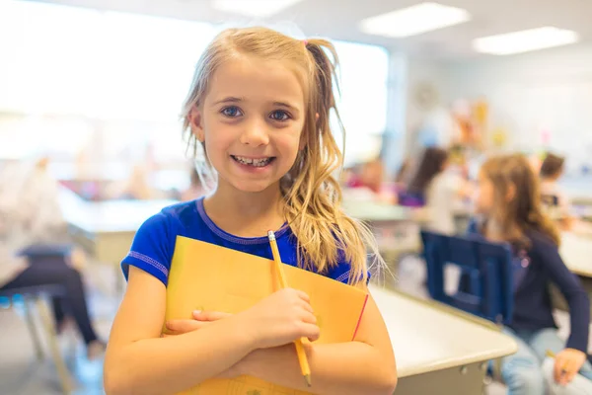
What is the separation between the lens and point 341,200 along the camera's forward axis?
1011mm

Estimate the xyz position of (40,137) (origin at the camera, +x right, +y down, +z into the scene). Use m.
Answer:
(-2.79, -0.65, 5.73)

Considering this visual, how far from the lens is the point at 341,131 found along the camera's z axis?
38.8 inches

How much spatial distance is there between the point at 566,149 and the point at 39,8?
696 cm

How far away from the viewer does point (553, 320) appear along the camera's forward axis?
190 cm

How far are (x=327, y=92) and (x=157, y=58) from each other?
573 cm

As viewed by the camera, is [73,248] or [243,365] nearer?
[243,365]

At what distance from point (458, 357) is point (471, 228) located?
1250 mm

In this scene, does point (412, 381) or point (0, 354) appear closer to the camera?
point (412, 381)

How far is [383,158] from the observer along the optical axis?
867cm

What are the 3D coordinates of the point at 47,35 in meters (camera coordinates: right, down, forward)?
(-2.71, -1.77, 5.73)

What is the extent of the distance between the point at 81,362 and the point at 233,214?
7.98 feet

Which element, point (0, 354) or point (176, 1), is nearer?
point (0, 354)

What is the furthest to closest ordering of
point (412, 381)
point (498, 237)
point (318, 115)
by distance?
point (498, 237)
point (412, 381)
point (318, 115)

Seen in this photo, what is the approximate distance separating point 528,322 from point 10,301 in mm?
2373

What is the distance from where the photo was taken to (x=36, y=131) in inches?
224

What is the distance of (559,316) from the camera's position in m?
2.75

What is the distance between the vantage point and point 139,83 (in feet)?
20.3

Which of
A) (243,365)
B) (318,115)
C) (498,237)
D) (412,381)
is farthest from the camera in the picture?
(498,237)

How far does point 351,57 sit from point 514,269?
247 inches

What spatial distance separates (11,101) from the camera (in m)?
5.50

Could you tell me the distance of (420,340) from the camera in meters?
1.29

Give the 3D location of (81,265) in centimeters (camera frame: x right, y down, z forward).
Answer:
(-121, 38, 295)
